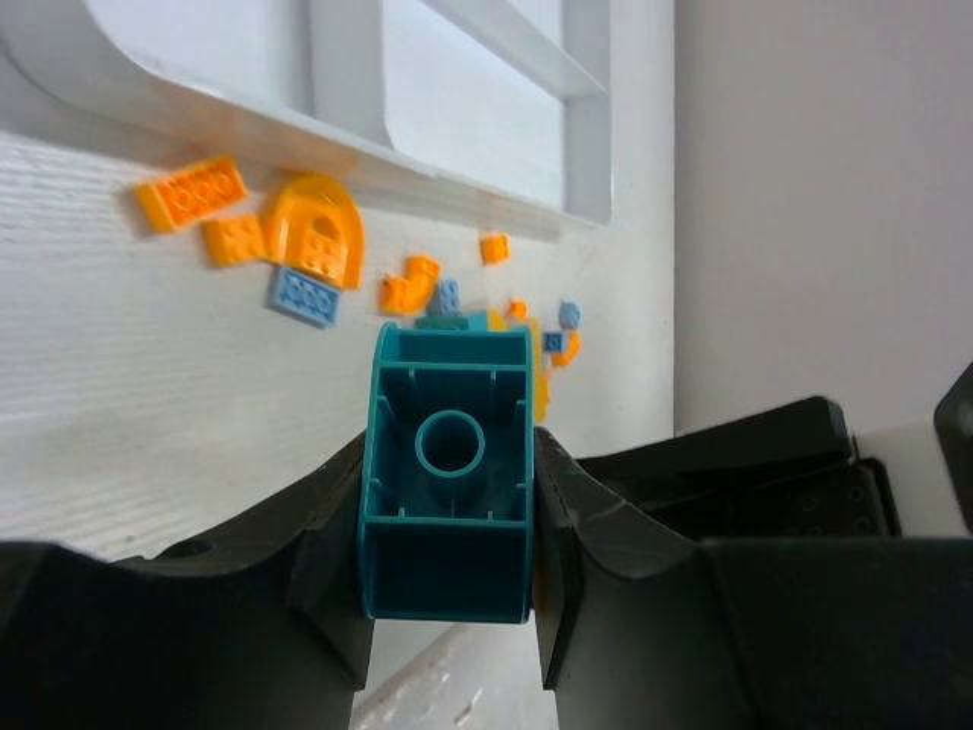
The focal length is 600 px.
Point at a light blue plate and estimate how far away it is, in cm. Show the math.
Position in the image: (306, 297)
Endpoints: (295, 317), (311, 277)
Span in the image = √((311 - 295)² + (317 - 277)²) = 43 px
Real span ≈ 1.8 cm
Distance = focal length × real span / span in the image = 600 × 1.8 / 43 = 25.1 cm
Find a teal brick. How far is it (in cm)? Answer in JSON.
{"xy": [452, 447], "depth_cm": 13.5}
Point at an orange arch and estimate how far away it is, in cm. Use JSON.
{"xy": [315, 231], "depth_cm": 23.9}
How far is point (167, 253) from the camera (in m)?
0.191
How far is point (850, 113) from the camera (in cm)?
67.8
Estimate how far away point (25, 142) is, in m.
0.157
